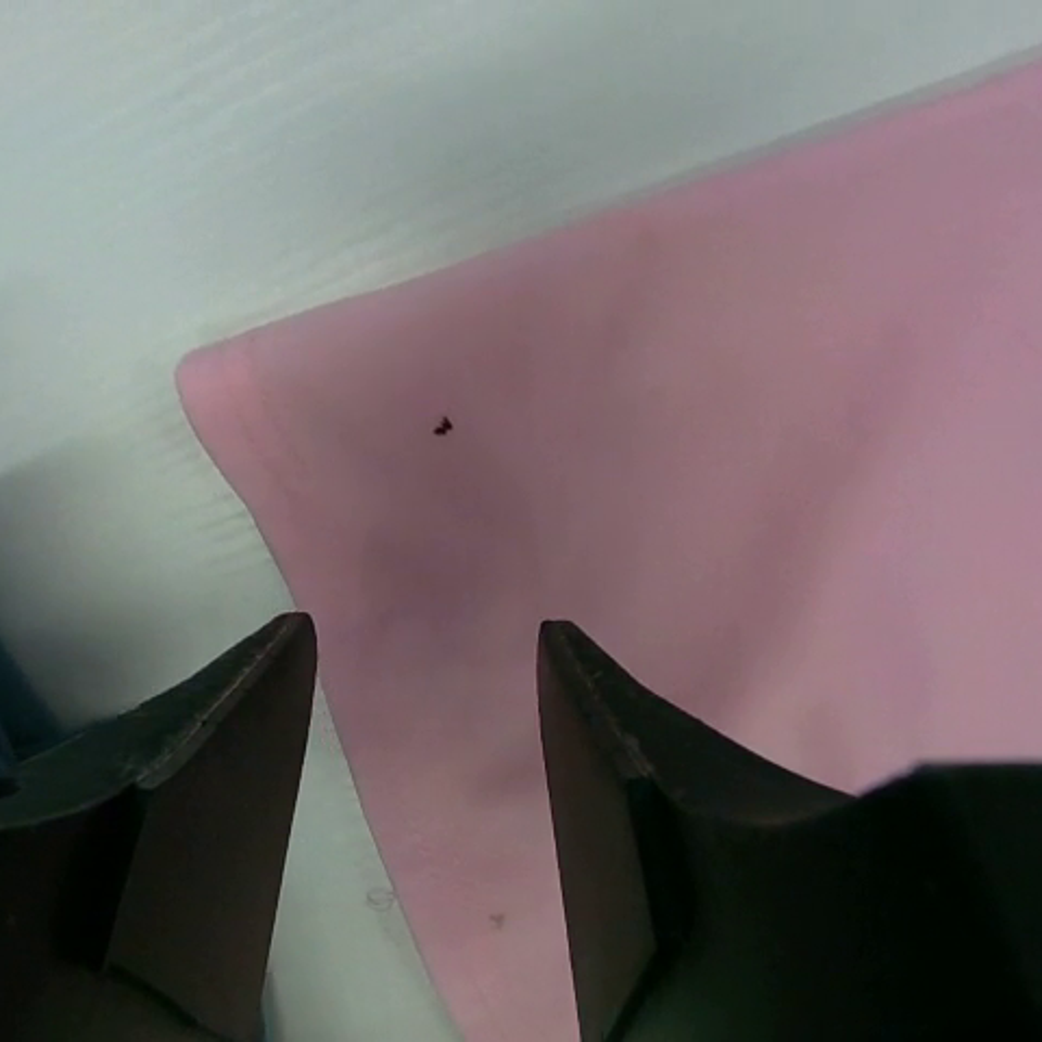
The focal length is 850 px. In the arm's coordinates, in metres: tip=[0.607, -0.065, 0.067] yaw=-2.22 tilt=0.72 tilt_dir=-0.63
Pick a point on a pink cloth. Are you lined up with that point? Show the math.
Pink cloth: pixel (804, 422)
Where the gripper would land if lowered straight down: (433, 590)
Offset right in the picture ≈ 0.073 m
Offset up in the picture ≈ 0.036 m
Picture right, in the arm's axes = (cos(yaw), sin(yaw)) = (cos(-2.22), sin(-2.22)) = (-0.605, -0.797)
Picture up, in the arm's axes = (-sin(yaw), cos(yaw)) = (0.797, -0.605)
Move = offset right × picture right + offset up × picture up = 0.073 × (-0.605, -0.797) + 0.036 × (0.797, -0.605) = (-0.015, -0.080) m
New position = tip + move = (0.607, -0.065) + (-0.015, -0.080) = (0.592, -0.145) m
Length of the move = √((-0.015)² + (-0.080)²) = 0.081 m
Lined up (within 0.02 m)? 0.081 ≥ 0.02, so no
